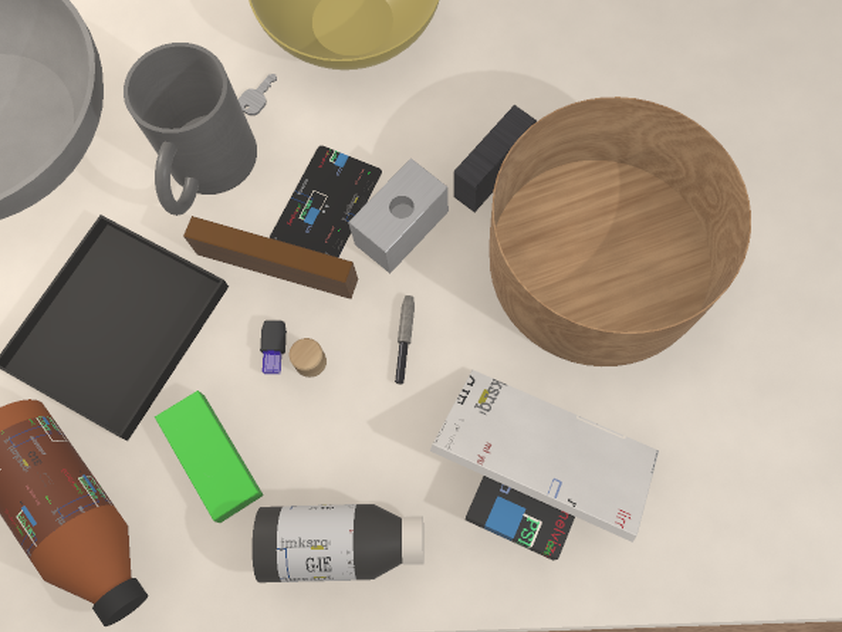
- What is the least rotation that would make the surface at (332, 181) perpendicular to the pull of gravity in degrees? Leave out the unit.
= 0
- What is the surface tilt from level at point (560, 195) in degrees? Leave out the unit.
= 0
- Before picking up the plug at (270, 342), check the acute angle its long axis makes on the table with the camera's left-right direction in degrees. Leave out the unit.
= 89
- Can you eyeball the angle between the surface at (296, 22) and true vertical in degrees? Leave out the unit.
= 51
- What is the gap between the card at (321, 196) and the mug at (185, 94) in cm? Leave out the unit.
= 3.7
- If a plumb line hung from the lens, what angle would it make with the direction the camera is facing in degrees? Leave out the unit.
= 18
